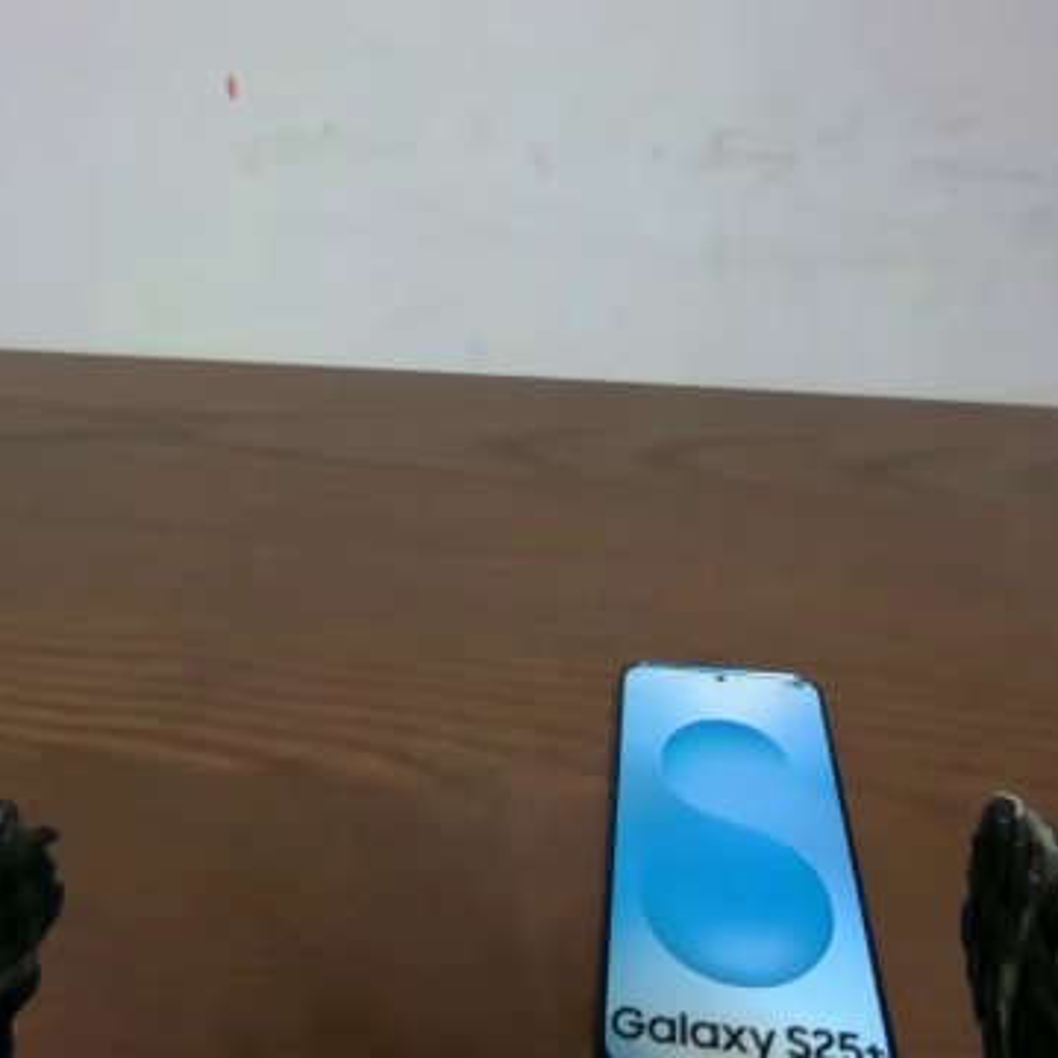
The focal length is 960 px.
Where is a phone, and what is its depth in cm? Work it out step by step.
Location: (736, 924)
Opposite edges: (609, 859), (853, 859)
Apparent size = 853 − 609 = 244 px
Physical size ≈ 7.4 cm
Depth = focal length × physical size / apparent size = 960 × 7.4 / 244 = 29.1 cm
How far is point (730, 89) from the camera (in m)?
0.52
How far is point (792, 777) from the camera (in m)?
0.32
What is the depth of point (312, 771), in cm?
32.4
